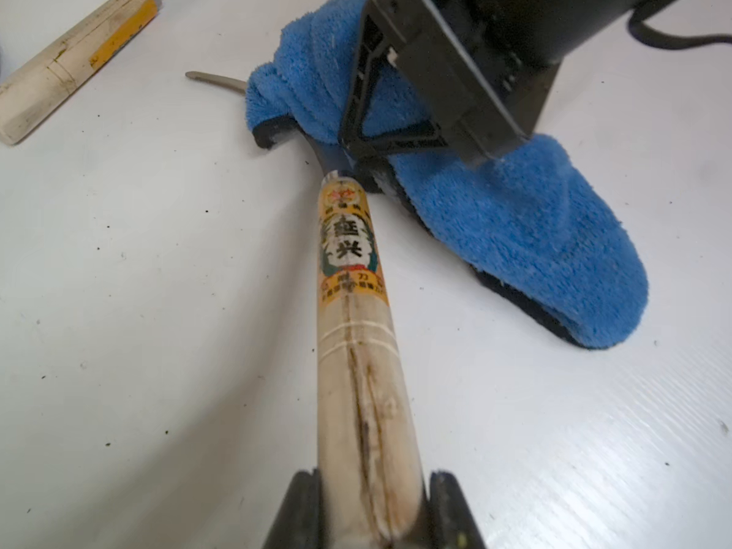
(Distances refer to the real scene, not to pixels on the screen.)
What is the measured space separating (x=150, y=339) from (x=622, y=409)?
0.228m

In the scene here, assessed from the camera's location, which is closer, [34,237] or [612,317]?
[612,317]

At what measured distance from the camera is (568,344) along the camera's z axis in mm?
206

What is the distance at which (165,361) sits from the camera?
7.80 inches

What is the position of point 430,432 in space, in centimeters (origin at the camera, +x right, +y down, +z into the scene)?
(3.0, 6.7, 18.9)

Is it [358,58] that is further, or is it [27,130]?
[27,130]

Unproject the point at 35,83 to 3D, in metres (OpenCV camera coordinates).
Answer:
(-0.196, -0.107, 0.245)

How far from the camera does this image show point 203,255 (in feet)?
0.718

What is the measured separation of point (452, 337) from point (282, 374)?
0.084m

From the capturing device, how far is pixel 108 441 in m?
0.185

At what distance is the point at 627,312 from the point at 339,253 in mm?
145

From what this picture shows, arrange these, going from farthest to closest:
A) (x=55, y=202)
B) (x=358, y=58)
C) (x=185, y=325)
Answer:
(x=55, y=202) → (x=185, y=325) → (x=358, y=58)

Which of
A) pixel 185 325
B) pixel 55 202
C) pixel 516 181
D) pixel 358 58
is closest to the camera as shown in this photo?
pixel 358 58

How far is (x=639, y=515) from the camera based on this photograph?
17.8 centimetres

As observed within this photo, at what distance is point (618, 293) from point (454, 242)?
77mm

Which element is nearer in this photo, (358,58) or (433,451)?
(358,58)

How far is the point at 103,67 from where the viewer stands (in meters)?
0.269

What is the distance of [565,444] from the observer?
188 mm

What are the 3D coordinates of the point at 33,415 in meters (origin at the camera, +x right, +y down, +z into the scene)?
(-0.147, 0.058, 0.188)

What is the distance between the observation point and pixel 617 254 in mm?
186

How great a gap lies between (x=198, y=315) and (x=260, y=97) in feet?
0.365

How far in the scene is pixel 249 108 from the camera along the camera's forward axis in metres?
0.223

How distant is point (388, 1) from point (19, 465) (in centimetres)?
22.5
